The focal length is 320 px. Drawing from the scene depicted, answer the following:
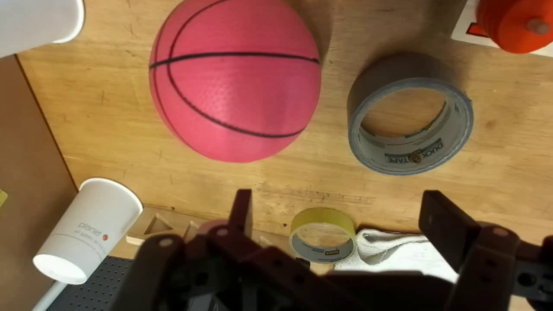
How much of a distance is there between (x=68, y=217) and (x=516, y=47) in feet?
1.482

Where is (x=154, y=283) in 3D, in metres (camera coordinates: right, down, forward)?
(-0.034, 0.035, 0.088)

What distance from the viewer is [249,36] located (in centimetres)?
17.0

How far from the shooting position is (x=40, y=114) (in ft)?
1.157

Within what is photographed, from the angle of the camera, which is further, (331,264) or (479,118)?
(331,264)

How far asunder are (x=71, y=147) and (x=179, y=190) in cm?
13.7

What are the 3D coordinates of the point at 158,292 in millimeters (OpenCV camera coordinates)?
(-32, 36, 85)

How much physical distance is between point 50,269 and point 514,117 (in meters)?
0.495

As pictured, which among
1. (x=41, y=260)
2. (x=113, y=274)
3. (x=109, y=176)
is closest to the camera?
(x=41, y=260)

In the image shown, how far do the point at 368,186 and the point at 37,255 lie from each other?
0.367m

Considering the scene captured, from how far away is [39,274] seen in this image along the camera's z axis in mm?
388

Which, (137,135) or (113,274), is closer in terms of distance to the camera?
(137,135)

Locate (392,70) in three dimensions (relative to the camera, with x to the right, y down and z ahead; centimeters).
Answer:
(8.6, -6.5, 23.6)

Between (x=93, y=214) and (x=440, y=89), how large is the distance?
387mm

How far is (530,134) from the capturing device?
0.284 meters

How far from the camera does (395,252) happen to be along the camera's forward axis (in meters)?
0.393

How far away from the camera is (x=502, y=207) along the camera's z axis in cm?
34.1

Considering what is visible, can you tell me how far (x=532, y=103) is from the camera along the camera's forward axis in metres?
0.266

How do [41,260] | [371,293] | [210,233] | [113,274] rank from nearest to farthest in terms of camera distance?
[371,293], [210,233], [41,260], [113,274]

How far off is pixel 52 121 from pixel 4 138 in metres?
0.056

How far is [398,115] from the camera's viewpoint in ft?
0.959

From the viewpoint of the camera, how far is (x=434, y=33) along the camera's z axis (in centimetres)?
24.4

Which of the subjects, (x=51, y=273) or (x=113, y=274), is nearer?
(x=51, y=273)
